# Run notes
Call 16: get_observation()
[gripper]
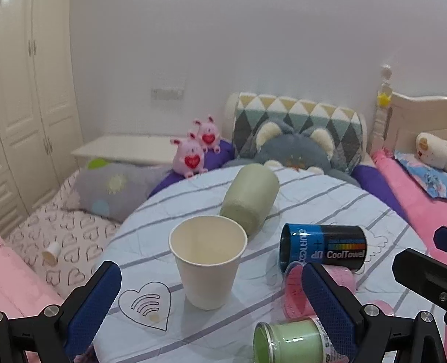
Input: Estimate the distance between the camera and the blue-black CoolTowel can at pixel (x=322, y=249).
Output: 23.6 cm
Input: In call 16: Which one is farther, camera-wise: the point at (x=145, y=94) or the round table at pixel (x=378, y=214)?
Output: the point at (x=145, y=94)
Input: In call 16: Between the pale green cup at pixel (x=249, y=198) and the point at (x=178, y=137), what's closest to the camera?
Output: the pale green cup at pixel (x=249, y=198)
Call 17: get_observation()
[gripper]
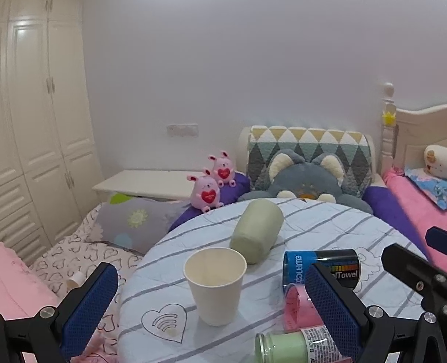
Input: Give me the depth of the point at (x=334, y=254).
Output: 27.5 cm
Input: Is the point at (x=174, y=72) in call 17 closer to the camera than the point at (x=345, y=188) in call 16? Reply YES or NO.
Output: NO
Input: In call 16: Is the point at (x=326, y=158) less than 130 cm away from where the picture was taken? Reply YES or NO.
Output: YES
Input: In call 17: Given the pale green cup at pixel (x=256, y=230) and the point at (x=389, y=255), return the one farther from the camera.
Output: the pale green cup at pixel (x=256, y=230)
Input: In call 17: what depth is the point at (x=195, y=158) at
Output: 153.8 cm
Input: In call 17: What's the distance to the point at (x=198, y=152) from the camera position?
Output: 151.7 cm
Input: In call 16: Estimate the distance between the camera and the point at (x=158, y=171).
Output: 106.9 cm
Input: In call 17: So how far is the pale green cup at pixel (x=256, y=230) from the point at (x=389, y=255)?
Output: 25.5 cm
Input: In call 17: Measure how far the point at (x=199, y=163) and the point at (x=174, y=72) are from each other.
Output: 65.9 cm
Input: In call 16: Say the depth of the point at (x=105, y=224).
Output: 95.6 cm
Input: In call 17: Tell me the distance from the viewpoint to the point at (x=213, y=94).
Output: 133.2 cm
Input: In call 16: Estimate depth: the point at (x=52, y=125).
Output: 139.8 cm
